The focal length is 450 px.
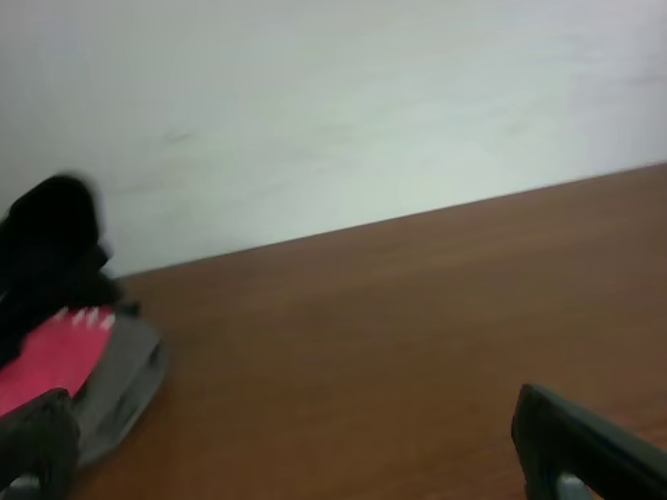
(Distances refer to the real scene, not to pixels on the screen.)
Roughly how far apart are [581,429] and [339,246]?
20.97 inches

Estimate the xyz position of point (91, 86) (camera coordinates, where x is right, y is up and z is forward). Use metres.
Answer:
(-0.277, 0.187, 0.493)

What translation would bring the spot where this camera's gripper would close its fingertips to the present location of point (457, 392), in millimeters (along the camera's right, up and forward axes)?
(108, -81, 279)

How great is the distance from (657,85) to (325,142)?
0.490m

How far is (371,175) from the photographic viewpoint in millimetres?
628

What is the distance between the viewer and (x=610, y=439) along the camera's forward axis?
0.072 m

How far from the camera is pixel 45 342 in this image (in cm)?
31.6

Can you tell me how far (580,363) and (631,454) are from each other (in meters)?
0.366

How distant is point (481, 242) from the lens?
0.580m

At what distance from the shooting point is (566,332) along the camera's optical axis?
422 millimetres

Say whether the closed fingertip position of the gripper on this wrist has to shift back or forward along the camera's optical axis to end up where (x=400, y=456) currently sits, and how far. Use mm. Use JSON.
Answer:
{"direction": "forward", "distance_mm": 232}

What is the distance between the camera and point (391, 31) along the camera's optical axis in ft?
1.806

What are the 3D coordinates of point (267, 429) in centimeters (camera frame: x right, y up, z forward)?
(-5.3, -14.4, 35.7)

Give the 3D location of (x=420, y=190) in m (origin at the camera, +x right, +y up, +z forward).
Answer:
(0.122, 0.084, 0.657)

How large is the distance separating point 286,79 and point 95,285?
1.069 ft

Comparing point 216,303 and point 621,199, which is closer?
point 216,303

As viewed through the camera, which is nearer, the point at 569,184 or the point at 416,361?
the point at 416,361

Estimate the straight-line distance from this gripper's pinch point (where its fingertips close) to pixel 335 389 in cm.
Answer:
30.5

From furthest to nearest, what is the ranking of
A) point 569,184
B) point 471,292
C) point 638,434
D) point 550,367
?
1. point 569,184
2. point 471,292
3. point 550,367
4. point 638,434

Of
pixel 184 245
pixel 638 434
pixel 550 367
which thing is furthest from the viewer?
pixel 184 245

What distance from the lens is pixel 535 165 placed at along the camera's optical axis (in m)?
0.687

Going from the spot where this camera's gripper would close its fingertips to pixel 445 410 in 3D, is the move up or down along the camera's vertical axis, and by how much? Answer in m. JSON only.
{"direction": "down", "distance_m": 0.091}

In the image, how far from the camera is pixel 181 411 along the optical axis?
0.380 meters

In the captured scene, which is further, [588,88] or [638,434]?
[588,88]

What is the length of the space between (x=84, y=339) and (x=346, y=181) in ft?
1.278

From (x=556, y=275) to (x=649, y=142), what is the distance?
0.377m

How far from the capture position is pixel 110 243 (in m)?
0.577
